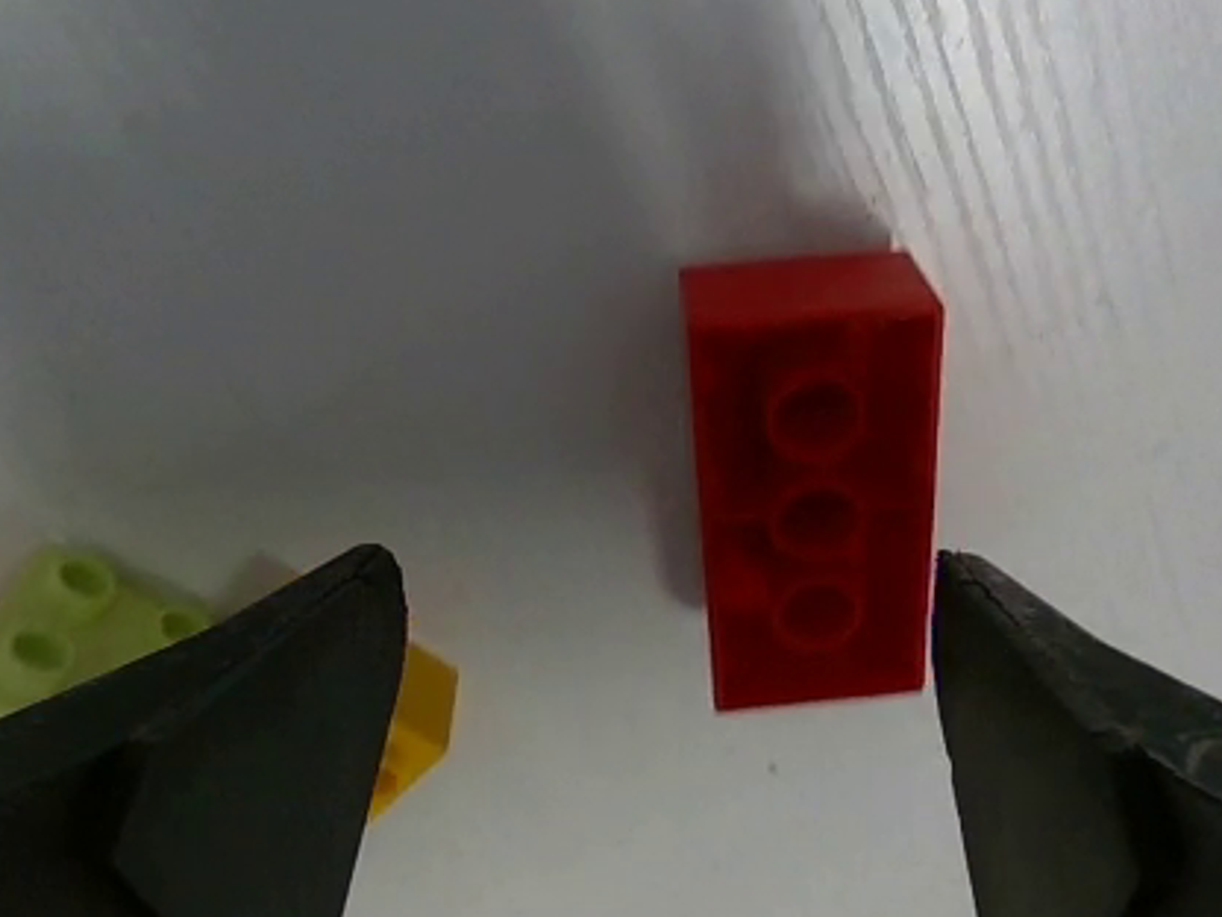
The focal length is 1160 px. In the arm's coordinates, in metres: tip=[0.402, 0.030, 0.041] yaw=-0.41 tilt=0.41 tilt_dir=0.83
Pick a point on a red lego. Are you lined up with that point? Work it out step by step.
Red lego: at (815, 351)
Where the gripper would land: (643, 468)
Gap right in the image ≈ 0.020 m
Gap up in the image ≈ 0.028 m
Image right, in the arm's axes = (cos(yaw), sin(yaw)) = (cos(-0.41), sin(-0.41)) = (0.917, -0.399)
Image up, in the arm's axes = (-sin(yaw), cos(yaw)) = (0.399, 0.917)
Move = gap right × image right + gap up × image up = 0.020 × (0.917, -0.399) + 0.028 × (0.399, 0.917) = (0.030, 0.018) m
New position = tip + move = (0.402, 0.030) + (0.030, 0.018) = (0.432, 0.048) m
Distance to move = √(0.030² + 0.018²) = 0.035 m
Lined up (within 0.02 m)? 0.035 ≥ 0.02, so no
